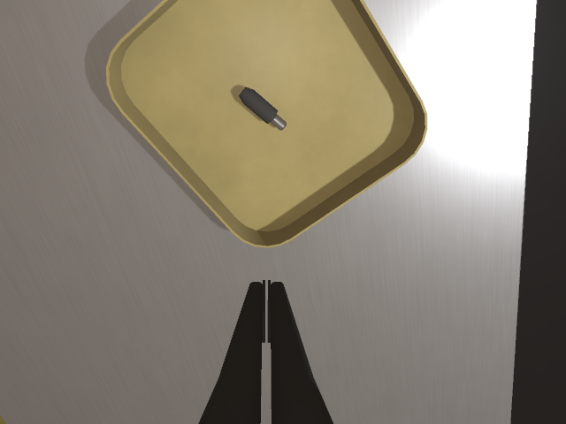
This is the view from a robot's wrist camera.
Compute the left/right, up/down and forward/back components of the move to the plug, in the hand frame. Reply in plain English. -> 0.2 inches to the left, 0.5 inches up and 9.6 inches forward, gripper frame.
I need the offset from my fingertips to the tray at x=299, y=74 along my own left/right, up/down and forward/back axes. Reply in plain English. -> Roughly 1.1 inches to the right, 1.5 inches up and 10.3 inches forward.
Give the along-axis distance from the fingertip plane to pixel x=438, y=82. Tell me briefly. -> Around 10.4 inches to go.
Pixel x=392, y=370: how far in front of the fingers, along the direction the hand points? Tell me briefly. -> About 10.1 inches.
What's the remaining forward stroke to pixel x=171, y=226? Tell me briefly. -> Roughly 10.2 inches.
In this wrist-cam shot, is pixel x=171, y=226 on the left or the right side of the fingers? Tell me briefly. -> Left!
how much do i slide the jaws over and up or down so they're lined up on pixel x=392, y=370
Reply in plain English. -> 6.0 inches to the right and 12.6 inches down in the gripper frame.
